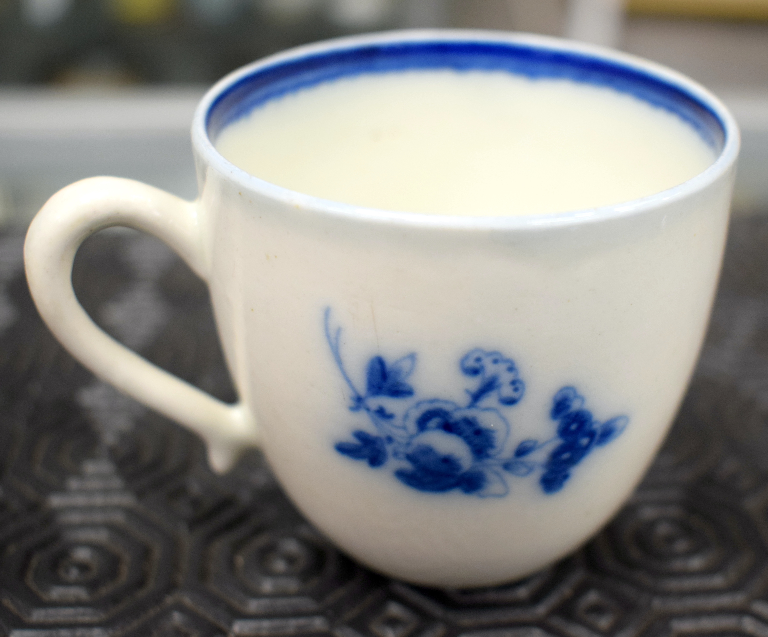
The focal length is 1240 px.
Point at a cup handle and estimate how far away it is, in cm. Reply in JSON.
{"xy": [90, 338], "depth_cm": 17.3}
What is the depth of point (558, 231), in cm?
14.5
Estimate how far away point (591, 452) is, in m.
0.166
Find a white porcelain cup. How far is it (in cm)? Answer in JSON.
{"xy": [423, 326], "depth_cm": 15.0}
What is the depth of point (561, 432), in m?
0.160
